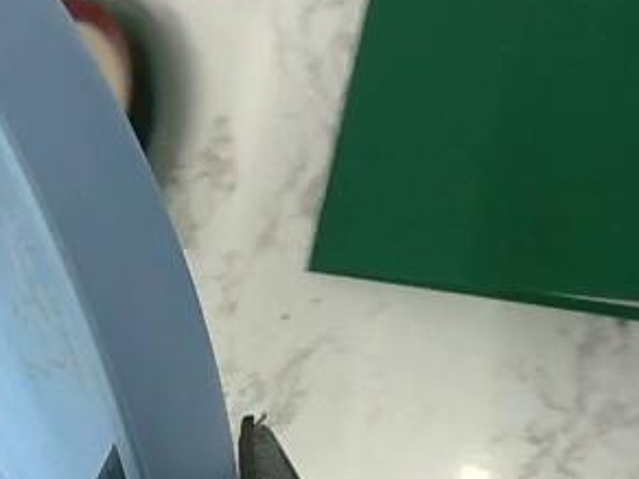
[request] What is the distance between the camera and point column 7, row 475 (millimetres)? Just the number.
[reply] 220
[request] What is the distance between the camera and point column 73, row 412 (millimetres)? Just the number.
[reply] 186
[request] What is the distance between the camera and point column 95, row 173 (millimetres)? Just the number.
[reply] 102
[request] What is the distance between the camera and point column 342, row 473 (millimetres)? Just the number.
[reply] 464
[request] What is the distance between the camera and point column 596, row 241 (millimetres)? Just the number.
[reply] 385
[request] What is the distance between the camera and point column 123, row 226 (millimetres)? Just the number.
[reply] 103
